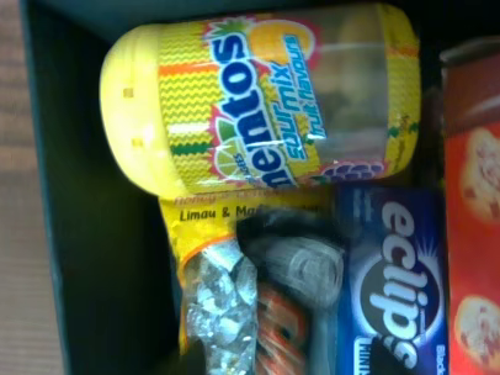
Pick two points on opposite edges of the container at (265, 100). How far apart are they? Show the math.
True size ≈ 9.4 cm
Opposite edges: (103, 117), (419, 85)
Size in pixels = √((419 − 103)² + (117 − 85)²) = 318 px
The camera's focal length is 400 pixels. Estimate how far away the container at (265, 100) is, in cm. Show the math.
Distance = focal length × true size ÷ size in pixels = 400 × 9.4 ÷ 318 = 11.8 cm
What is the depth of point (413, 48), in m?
0.114
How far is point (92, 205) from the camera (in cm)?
13.2
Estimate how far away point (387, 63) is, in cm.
11.1
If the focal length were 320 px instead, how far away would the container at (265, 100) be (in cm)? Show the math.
Distance = focal length × true size ÷ size in pixels = 320 × 9.4 ÷ 318 = 9.5 cm
